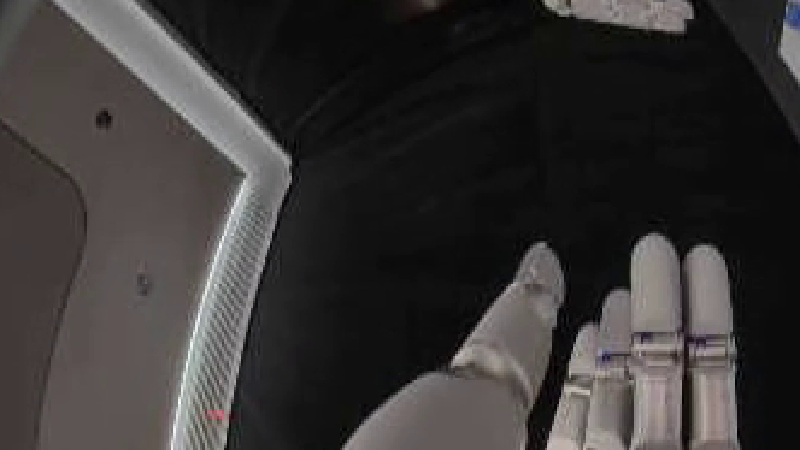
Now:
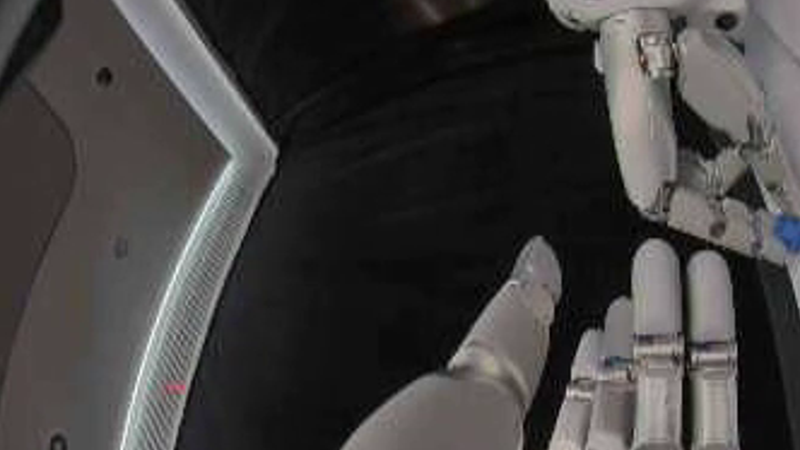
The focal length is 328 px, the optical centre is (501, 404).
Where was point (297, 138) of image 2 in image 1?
[310, 144]
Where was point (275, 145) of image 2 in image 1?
[288, 155]
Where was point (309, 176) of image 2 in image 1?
[327, 181]
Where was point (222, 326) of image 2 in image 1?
[255, 344]
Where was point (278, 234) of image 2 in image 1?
[302, 244]
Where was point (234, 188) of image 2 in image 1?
[252, 205]
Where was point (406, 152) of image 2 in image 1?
[425, 140]
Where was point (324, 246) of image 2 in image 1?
[351, 249]
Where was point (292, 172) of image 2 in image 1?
[309, 179]
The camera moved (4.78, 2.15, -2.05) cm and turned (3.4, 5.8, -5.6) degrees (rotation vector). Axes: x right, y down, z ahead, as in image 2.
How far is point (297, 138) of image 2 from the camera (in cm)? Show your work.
Same point in image 1: (310, 144)
Lens distortion: too large to triangulate
Depth ≈ 128.8 cm
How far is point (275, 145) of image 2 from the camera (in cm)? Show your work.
Same point in image 1: (288, 155)
Lens distortion: too large to triangulate
Depth ≈ 127.2 cm
